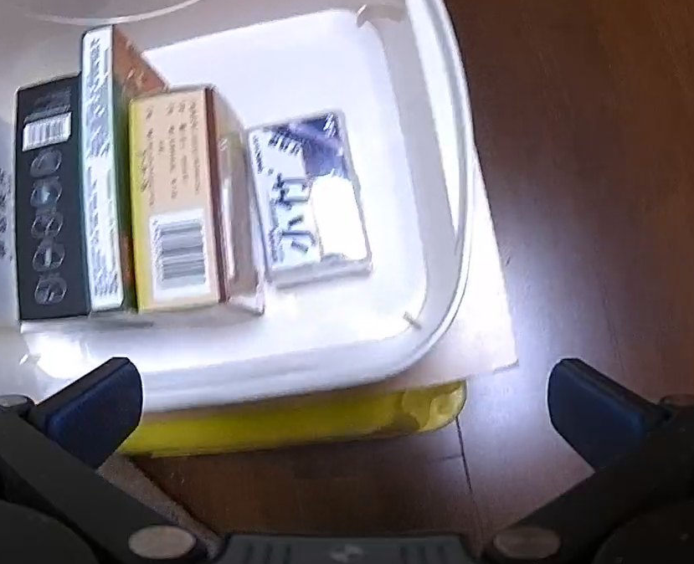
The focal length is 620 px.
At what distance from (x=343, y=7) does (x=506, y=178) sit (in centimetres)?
24.3

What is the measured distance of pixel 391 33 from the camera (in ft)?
1.037

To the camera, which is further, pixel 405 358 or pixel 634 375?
pixel 634 375

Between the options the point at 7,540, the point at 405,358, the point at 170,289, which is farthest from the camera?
the point at 170,289

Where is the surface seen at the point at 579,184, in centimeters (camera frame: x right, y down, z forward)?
(20.6, -8.3, 51.8)

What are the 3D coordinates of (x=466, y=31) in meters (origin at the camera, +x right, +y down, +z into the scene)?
(0.116, -0.238, 0.552)

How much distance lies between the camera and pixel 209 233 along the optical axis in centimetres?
26.8

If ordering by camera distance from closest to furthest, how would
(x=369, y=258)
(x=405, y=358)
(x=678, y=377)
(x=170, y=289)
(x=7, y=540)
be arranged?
(x=7, y=540) → (x=405, y=358) → (x=170, y=289) → (x=369, y=258) → (x=678, y=377)

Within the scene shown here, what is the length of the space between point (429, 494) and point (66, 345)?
12.40 inches

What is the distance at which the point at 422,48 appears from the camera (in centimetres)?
23.8

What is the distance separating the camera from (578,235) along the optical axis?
20.15 inches

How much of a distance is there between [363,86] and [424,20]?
0.347 feet

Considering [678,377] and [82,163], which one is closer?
[82,163]

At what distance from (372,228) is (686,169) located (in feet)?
1.164

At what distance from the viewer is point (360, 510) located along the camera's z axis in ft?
1.659

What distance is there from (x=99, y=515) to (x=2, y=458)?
2.1cm

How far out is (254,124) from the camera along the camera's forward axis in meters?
0.347

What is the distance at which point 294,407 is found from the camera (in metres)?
0.347

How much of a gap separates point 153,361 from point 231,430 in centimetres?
6.2

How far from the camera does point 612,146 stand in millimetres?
519

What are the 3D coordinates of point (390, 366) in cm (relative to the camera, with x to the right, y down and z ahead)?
(1.5, 2.9, 21.6)

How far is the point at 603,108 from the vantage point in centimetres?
52.5

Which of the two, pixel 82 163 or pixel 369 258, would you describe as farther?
pixel 369 258
